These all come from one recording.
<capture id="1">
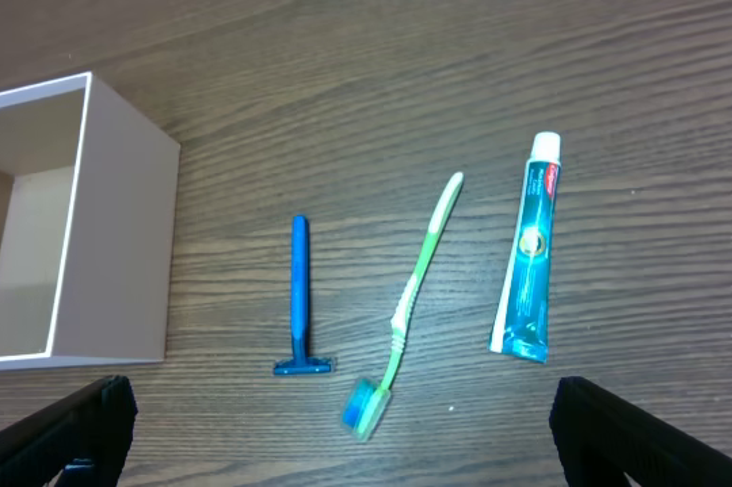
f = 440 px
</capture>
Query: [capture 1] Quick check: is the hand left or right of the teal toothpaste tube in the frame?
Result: Left
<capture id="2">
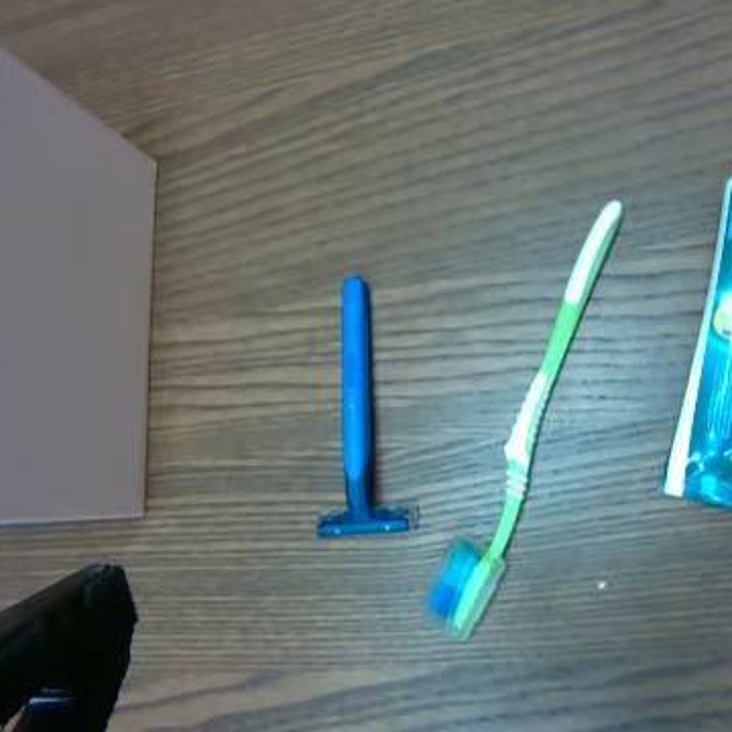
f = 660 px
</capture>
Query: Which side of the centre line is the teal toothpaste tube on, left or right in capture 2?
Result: Right
